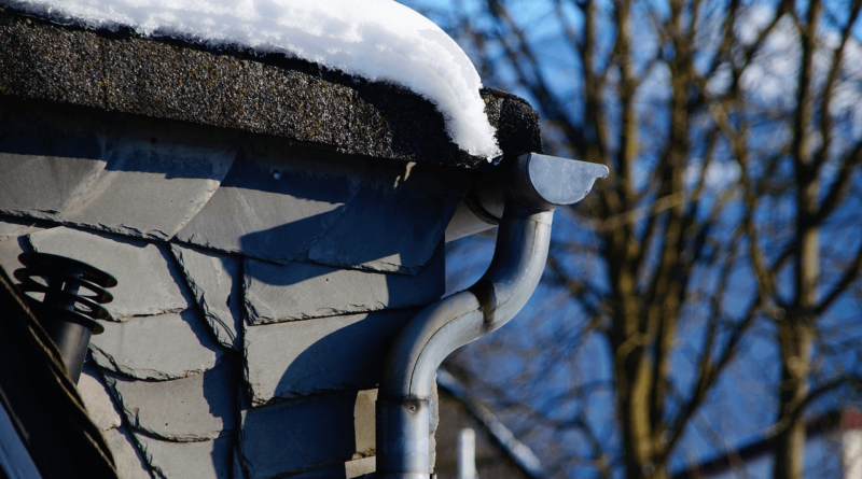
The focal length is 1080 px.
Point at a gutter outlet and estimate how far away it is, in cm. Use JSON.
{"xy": [473, 303], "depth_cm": 165.3}
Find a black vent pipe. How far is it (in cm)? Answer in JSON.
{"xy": [66, 301], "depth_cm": 132.3}
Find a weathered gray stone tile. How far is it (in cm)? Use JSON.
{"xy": [334, 291], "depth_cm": 164.1}
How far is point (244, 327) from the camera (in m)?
1.56
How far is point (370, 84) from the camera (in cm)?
155.6
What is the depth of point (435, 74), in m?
1.60
